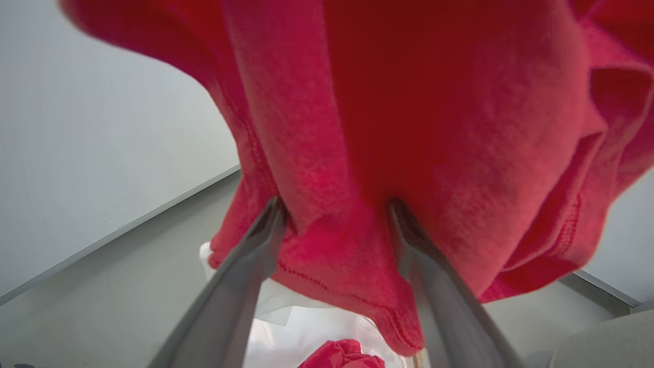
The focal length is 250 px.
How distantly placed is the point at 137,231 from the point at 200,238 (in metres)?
0.16

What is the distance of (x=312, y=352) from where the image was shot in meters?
0.40

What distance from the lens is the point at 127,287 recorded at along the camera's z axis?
1.624 feet

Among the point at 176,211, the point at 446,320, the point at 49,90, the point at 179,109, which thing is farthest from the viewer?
the point at 176,211

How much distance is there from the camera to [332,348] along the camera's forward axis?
37.6 centimetres

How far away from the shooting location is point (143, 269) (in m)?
0.53

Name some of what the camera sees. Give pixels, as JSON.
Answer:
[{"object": "basket", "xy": [416, 360]}]

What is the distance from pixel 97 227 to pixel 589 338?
83.3 cm

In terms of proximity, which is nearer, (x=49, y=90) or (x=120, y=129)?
(x=49, y=90)

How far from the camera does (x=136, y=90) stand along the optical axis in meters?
0.41

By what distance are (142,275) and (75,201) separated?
198 mm

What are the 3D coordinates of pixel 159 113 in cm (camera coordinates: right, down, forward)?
(-30.7, -12.9, 45.1)

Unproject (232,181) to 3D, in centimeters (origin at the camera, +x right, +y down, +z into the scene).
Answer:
(-28.0, -0.7, 74.1)

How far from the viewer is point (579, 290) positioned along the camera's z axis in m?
0.56

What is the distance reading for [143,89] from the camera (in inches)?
16.28

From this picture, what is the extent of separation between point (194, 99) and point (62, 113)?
0.20 meters

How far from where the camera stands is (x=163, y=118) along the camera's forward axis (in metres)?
0.46

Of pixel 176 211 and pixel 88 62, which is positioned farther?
pixel 176 211
